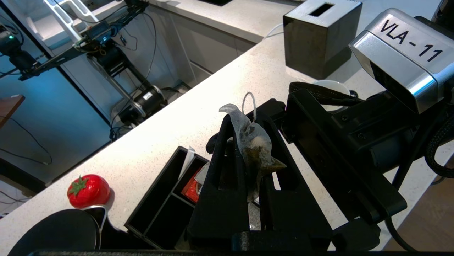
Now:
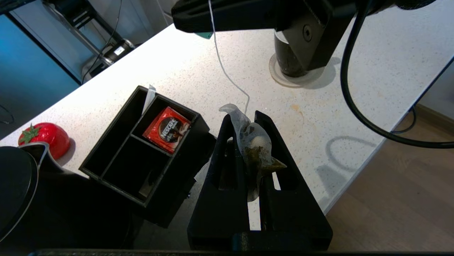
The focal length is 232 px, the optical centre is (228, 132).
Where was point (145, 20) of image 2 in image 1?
[172, 66]
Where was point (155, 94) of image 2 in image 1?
[194, 155]
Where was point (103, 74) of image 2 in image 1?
[140, 128]
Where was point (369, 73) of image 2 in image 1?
hidden
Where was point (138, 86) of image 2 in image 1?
[178, 147]
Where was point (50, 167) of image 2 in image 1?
[107, 228]
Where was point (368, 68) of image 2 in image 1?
hidden
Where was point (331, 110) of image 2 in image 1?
hidden
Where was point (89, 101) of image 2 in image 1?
[128, 152]
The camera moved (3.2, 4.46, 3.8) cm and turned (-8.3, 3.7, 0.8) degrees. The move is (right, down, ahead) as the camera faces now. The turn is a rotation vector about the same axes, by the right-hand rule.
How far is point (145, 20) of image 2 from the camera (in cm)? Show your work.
Match in image 1: (172, 66)
Lens distortion: small
Corrected for the turn = (172, 66) rotated by (8.3, -3.7, -0.8) degrees = (151, 27)
Disparity in y = 27 - 20 = 7 px, too small to triangulate
Depth by eye ≈ 163.2 cm
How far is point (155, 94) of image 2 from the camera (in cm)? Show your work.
Match in image 1: (194, 155)
Lens distortion: small
Corrected for the turn = (194, 155) rotated by (8.3, -3.7, -0.8) degrees = (179, 122)
Disparity in y = 122 - 94 = 28 px
Pixels from centre = 122 - 132 = -10 px
Depth = (focal length × move down - pixels from centre × move ahead) / disparity = (232 × 4.46 - (-10) × 3.8) / 28 = (1034.72 - (-38)) / 28 = 1072.72 / 28 = 38.3 cm
